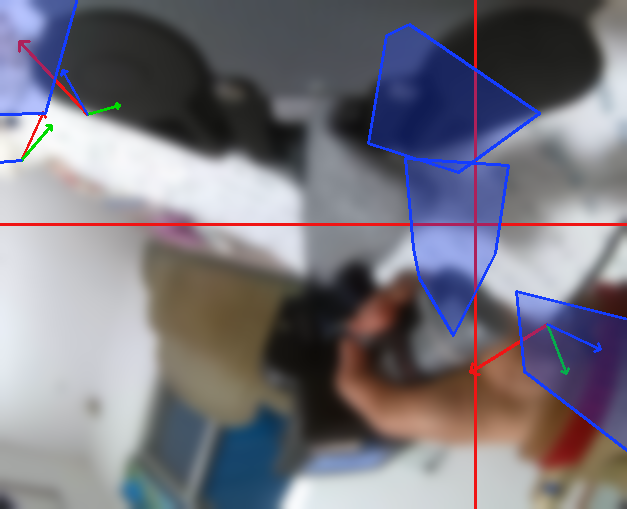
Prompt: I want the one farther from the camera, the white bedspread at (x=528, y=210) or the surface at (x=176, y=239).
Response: the surface at (x=176, y=239)

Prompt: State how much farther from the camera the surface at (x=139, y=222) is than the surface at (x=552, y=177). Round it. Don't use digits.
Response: one hundred thirty centimetres

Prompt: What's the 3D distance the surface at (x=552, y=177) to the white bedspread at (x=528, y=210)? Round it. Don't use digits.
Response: six centimetres

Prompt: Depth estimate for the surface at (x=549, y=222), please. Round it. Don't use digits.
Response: twenty-three centimetres

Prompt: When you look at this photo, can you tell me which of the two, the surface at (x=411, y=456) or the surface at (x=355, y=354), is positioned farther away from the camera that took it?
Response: the surface at (x=411, y=456)

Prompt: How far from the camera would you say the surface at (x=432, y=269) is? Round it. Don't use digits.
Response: forty-eight centimetres

